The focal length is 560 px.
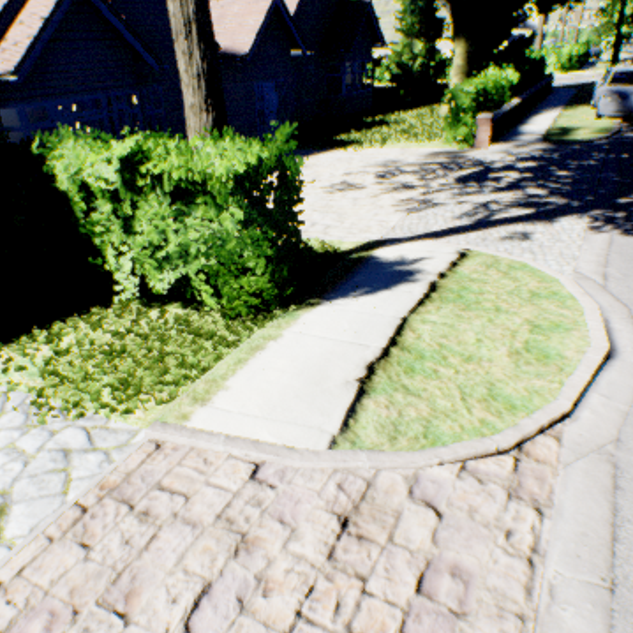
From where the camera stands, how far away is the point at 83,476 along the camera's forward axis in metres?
4.56

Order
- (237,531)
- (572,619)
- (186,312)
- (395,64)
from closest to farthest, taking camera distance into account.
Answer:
1. (572,619)
2. (237,531)
3. (186,312)
4. (395,64)

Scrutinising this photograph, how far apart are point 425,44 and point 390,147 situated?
18318mm

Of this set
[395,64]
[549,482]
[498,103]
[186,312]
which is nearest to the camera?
[549,482]

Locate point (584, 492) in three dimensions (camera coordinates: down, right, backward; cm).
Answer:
(129, 192, -431)

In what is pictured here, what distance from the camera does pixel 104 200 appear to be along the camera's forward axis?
7.44m

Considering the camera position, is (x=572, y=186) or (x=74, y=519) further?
(x=572, y=186)

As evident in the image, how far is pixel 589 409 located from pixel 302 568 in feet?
10.1

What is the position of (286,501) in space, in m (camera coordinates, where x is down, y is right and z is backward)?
(1.39, -0.24, -4.19)

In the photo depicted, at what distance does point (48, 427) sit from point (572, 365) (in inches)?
203

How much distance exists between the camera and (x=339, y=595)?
136 inches

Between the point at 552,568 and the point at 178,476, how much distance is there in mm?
2742

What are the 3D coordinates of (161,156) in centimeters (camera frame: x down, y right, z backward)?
(-207, -203, -717)

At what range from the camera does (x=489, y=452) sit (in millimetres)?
4671

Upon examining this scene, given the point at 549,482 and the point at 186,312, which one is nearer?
the point at 549,482

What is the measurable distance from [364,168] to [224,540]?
14.0 metres

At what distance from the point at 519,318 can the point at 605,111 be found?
1751 centimetres

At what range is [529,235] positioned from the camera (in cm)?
987

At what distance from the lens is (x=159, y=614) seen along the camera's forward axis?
10.9 feet

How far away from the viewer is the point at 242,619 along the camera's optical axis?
3290mm

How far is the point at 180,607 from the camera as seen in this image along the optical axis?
3.37 meters

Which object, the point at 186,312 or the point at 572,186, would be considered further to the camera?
the point at 572,186

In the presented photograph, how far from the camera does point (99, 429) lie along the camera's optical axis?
5.18 meters
